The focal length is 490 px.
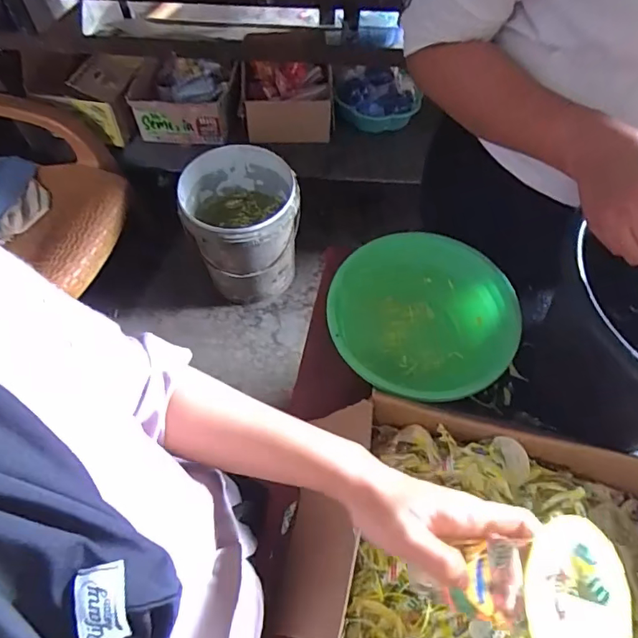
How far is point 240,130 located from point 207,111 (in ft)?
0.31

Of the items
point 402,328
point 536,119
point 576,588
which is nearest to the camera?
point 576,588

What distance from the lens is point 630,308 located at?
2.195ft

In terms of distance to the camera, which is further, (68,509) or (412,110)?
(412,110)

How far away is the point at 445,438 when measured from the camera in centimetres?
52.7

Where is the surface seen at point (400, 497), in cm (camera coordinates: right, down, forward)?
(5.1, 11.2, 30.5)

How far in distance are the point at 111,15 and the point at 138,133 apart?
109.9 centimetres

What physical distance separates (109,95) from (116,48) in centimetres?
15.5

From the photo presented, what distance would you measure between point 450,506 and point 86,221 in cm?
121.5

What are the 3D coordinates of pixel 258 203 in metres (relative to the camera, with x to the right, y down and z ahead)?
(-0.175, -0.334, 1.406)

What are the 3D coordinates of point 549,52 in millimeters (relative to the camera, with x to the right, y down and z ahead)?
(233, -270, 493)

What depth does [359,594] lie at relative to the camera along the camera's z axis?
46.1cm

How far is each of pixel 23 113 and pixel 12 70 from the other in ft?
0.34

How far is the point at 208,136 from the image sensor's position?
1331 millimetres

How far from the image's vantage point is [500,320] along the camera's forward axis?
62.6cm

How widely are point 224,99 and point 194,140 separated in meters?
0.15

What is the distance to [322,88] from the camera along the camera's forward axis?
1.39 metres

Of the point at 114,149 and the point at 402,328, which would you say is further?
the point at 114,149

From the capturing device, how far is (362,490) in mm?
314

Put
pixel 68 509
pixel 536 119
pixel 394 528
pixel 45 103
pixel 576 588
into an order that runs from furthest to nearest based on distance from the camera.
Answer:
pixel 45 103 → pixel 536 119 → pixel 394 528 → pixel 576 588 → pixel 68 509

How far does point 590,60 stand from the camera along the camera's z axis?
0.46 m

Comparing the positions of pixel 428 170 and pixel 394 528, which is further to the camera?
pixel 428 170

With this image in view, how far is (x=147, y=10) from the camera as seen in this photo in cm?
181.2
